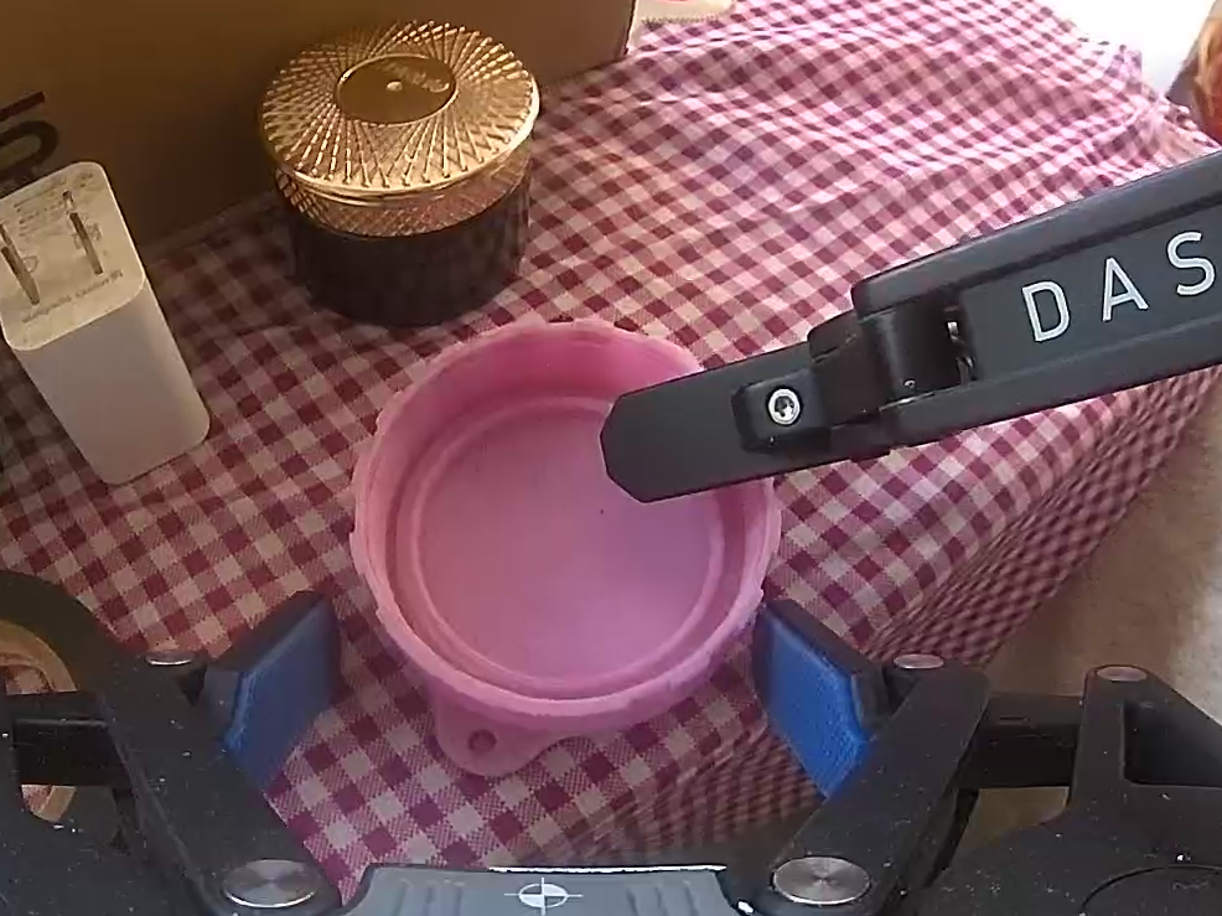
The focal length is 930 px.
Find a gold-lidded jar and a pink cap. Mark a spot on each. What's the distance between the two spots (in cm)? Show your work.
Gold-lidded jar: pixel (403, 154), depth ~ 16.8 cm
Pink cap: pixel (564, 527), depth ~ 15.4 cm
Gap across the image ~ 7.3 cm
Depth gap = 16.8 - 15.4 = 1.4 cm
Total distance = sqrt(gap across the image**2 + depth gap**2) = sqrt(7.3**2 + 1.4**2) = 7.4 cm
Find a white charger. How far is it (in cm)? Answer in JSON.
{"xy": [91, 321], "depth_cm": 14.0}
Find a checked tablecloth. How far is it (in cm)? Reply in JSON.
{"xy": [855, 124], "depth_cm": 24.6}
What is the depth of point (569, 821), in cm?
14.3
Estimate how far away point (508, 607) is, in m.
0.15
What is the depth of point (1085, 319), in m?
0.08
